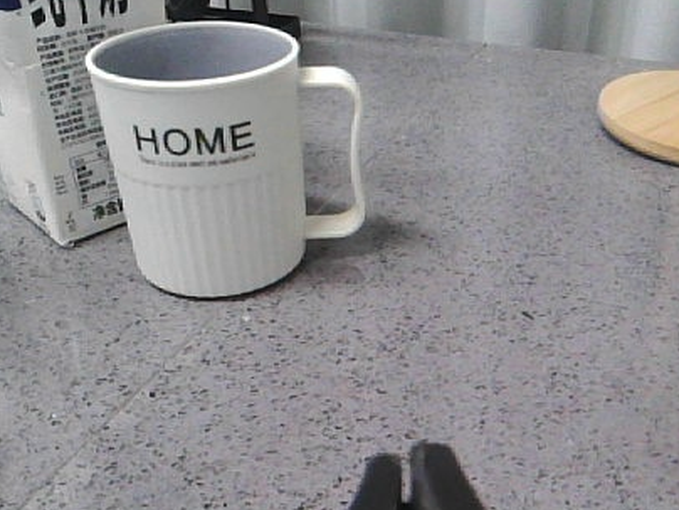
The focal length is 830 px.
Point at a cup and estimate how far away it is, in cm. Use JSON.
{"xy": [197, 95], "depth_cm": 29.9}
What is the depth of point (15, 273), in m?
0.373
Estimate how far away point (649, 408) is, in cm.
30.2
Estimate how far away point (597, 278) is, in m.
0.374
